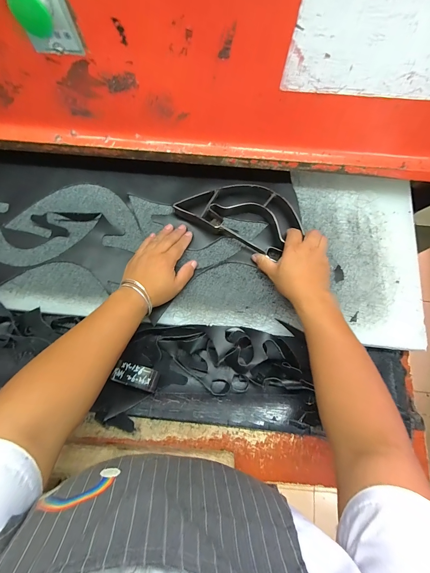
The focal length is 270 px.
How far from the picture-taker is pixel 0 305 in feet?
1.446

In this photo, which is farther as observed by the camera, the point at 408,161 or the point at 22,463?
the point at 408,161

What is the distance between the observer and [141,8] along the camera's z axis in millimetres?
282

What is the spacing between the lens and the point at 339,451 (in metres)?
0.322

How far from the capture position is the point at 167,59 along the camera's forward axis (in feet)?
1.069

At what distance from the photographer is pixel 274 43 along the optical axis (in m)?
0.302

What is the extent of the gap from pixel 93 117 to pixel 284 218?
1.181 feet

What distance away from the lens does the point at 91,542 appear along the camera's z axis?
171 millimetres

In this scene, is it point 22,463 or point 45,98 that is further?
point 45,98

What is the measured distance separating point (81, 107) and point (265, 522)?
558 mm

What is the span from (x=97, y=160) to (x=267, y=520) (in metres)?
0.587

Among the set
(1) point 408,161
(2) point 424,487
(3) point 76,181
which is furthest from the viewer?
(3) point 76,181

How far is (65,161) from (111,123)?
0.449 ft

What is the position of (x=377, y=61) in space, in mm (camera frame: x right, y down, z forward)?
(190, -263, 311)

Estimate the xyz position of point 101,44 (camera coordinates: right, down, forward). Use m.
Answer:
(-0.135, -0.288, 0.317)

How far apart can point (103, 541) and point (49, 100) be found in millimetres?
525

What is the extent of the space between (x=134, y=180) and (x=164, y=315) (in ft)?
0.904

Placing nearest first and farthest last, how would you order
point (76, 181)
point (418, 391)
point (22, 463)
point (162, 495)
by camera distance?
point (162, 495) < point (22, 463) < point (76, 181) < point (418, 391)

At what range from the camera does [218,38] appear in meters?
0.303

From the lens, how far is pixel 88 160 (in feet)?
1.670

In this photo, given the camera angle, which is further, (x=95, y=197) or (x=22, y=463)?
(x=95, y=197)

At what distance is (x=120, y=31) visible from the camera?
303 mm

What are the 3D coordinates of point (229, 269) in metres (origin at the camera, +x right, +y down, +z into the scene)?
(0.026, -0.030, 0.468)
